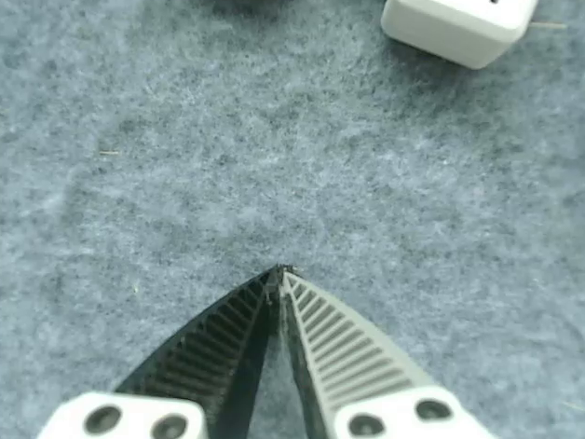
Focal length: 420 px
Input: Determine whether the spot at 408,62 is positioned farther from the camera than the white plastic outlet block at 457,25.
Output: yes
Input: For this image, determine the depth of the spot at 33,82. Answer in a sentence.
Output: As far as I can tell, the spot at 33,82 is 12.0cm from the camera.
Input: The spot at 251,77 closer than 4.8cm to the lens?
Output: no
